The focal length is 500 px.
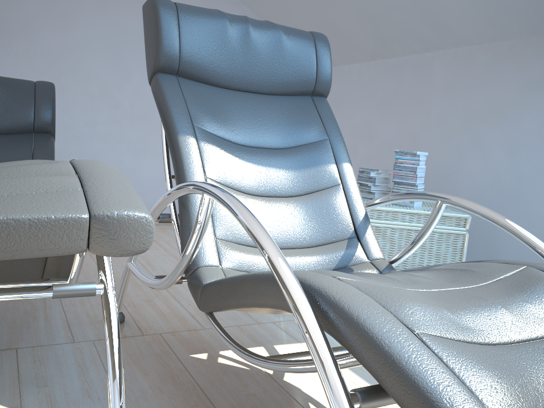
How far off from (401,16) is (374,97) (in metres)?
0.83

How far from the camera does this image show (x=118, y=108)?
399 cm

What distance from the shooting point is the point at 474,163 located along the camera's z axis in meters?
3.18

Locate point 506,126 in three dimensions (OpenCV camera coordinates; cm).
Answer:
(139, -46, 299)

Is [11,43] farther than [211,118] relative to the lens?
Yes

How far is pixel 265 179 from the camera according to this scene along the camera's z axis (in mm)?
1702

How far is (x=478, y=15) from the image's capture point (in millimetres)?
2921

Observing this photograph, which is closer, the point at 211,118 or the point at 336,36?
the point at 211,118

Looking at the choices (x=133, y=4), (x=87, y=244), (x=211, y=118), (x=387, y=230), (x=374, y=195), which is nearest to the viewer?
(x=87, y=244)

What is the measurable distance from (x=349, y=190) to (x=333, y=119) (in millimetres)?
337

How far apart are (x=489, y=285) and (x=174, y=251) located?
2.55m

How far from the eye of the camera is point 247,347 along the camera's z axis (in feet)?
6.29

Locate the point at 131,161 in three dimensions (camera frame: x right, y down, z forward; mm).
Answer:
(-1140, -347, 4100)

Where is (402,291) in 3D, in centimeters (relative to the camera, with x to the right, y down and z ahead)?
(23, 16, 91)

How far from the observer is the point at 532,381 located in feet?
2.46

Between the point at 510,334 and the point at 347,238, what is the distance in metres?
0.85

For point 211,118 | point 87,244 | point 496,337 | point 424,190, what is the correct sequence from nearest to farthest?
point 87,244 < point 496,337 < point 211,118 < point 424,190

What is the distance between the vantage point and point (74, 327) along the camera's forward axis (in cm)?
196

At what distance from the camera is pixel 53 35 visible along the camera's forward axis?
3.69m

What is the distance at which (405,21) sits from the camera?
11.0ft

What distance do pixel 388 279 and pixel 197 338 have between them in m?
1.08

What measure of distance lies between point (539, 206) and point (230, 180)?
2.00m

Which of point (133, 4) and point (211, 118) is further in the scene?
point (133, 4)
